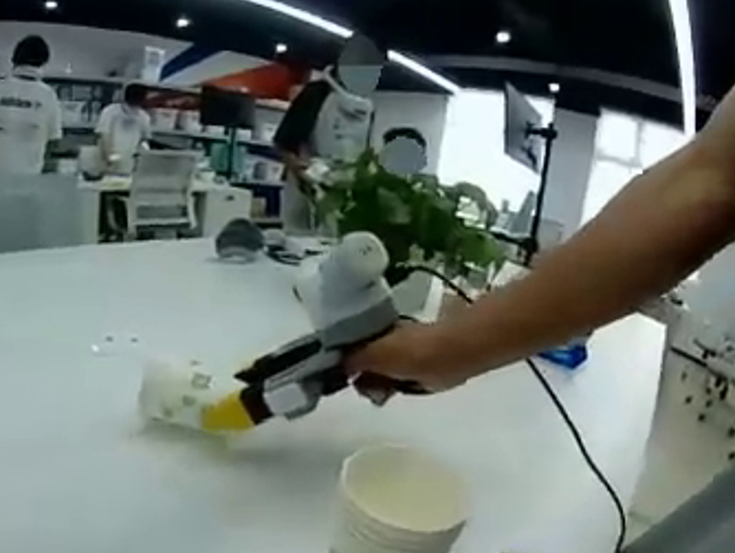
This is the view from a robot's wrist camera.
The segment joining the spot at pixel (133, 89) and the potted plant at (403, 210) has a length of 4260 millimeters.
The segment joining the spot at pixel (100, 432) and the spot at pixel (348, 380) has a length of 234 millimeters.
The segment joining the spot at pixel (549, 461) and the spot at pixel (273, 188) has a length of 5863 millimeters.
